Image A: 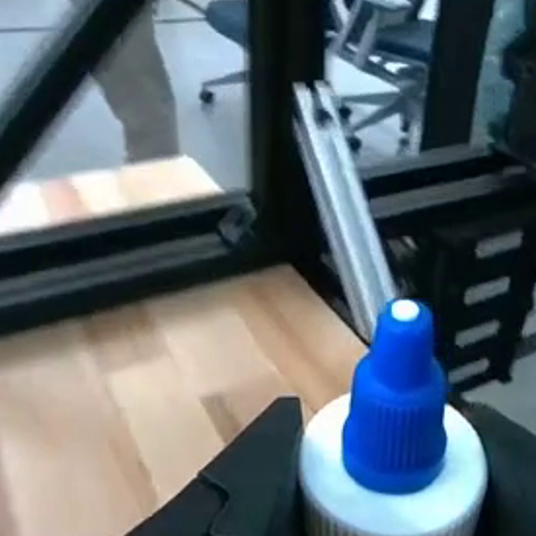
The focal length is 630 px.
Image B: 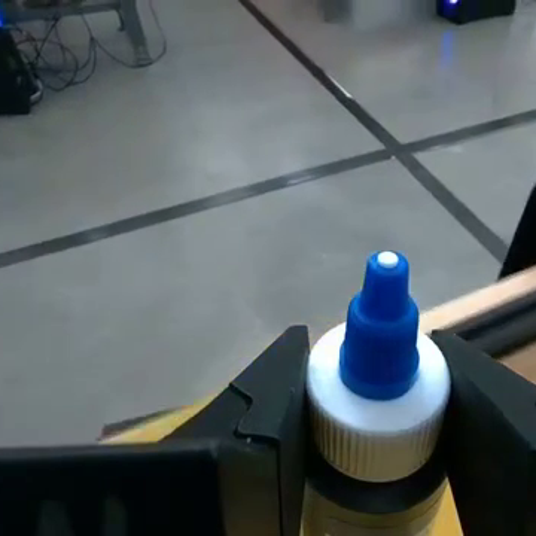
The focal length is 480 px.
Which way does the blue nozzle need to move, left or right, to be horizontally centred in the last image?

left

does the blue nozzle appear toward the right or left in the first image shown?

right

